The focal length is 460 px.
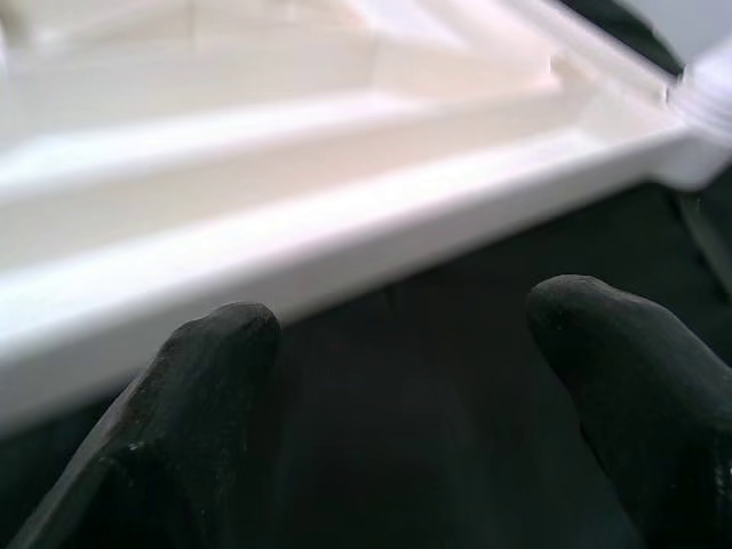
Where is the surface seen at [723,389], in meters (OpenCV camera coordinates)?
(0.046, 0.016, 0.060)

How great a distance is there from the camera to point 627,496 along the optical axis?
7.0 cm

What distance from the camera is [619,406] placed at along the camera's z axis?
7.0cm

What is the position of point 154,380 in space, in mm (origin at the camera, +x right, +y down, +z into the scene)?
(-30, 16, 66)

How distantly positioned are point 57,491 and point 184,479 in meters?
0.015

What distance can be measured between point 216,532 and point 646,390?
0.216 ft

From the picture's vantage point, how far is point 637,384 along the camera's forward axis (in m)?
0.067

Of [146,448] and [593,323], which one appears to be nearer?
[146,448]

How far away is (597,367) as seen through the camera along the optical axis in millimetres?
76

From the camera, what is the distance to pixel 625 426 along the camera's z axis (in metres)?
0.069

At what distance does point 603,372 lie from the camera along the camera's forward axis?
7.5cm

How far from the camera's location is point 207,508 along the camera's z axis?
0.216ft

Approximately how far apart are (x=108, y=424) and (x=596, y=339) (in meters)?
0.076

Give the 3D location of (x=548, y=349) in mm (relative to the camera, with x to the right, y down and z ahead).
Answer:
(37, 16, 94)

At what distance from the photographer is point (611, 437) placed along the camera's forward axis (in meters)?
0.073

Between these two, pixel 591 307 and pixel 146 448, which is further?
pixel 591 307

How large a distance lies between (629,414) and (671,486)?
0.010m

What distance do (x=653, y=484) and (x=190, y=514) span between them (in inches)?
2.51

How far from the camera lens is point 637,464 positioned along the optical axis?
6.7 centimetres
